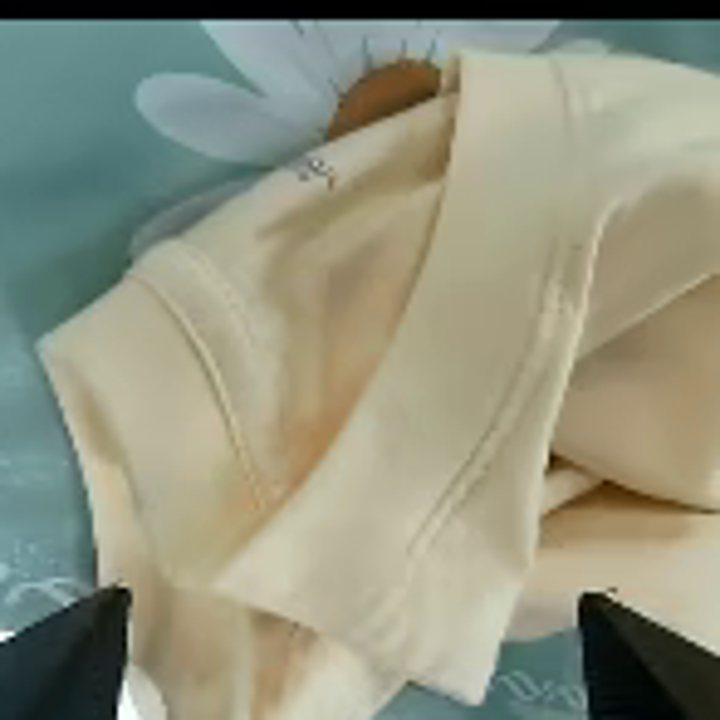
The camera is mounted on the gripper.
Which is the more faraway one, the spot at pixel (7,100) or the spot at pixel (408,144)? the spot at pixel (408,144)
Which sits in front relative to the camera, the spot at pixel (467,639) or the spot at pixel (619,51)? the spot at pixel (467,639)
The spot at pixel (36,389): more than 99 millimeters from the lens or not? yes
